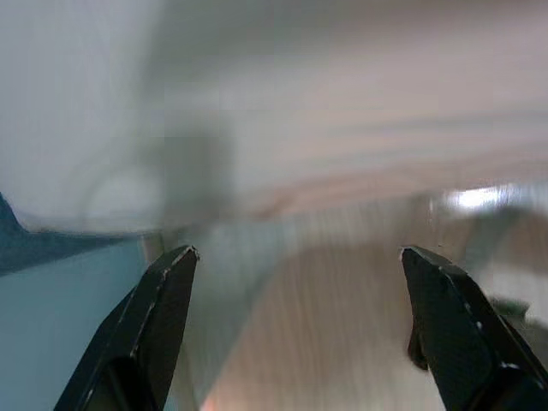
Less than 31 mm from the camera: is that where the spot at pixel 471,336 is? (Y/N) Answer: N.
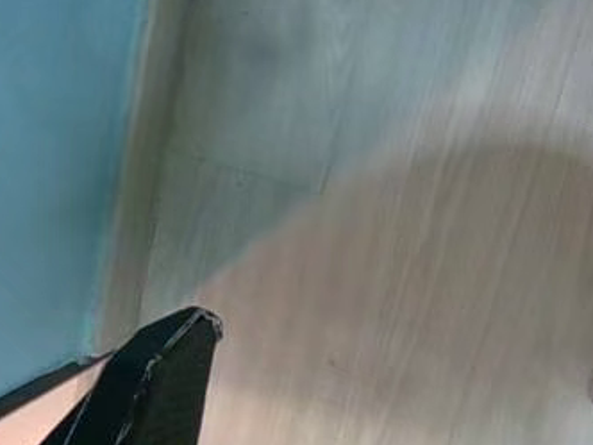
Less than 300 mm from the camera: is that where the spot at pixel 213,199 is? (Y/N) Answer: N.
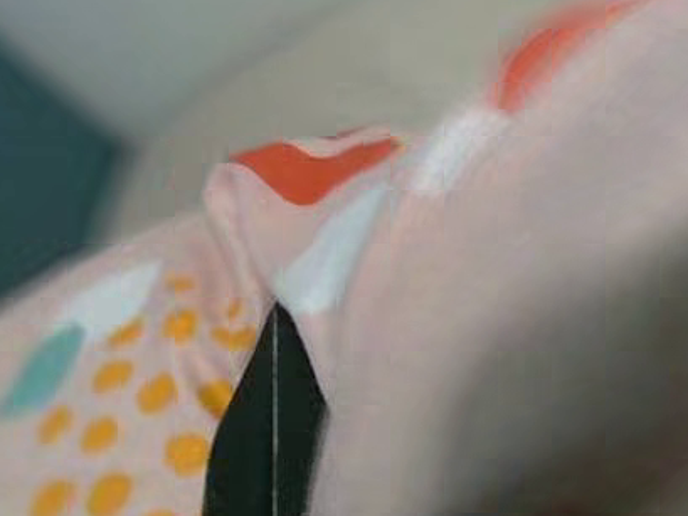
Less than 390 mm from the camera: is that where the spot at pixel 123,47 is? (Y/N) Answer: N.
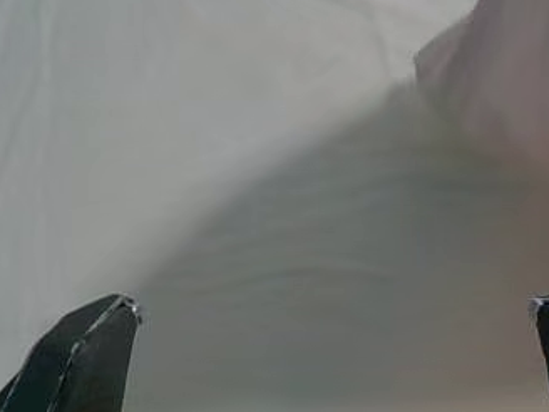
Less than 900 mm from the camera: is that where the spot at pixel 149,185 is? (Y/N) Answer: Y.
